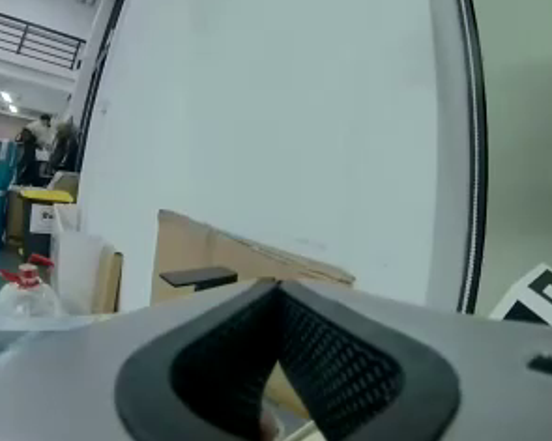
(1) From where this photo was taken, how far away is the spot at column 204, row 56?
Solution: 67.7 cm.
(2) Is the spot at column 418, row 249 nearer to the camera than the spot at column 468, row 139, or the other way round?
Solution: The spot at column 418, row 249.
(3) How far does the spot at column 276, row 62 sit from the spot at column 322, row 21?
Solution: 12.1 cm.
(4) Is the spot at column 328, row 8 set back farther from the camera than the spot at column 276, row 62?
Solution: No.
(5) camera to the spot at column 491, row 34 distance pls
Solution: 37.0 cm.
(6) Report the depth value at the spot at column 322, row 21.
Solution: 38.4 cm.
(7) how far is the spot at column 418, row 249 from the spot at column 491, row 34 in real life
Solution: 44.9 cm.
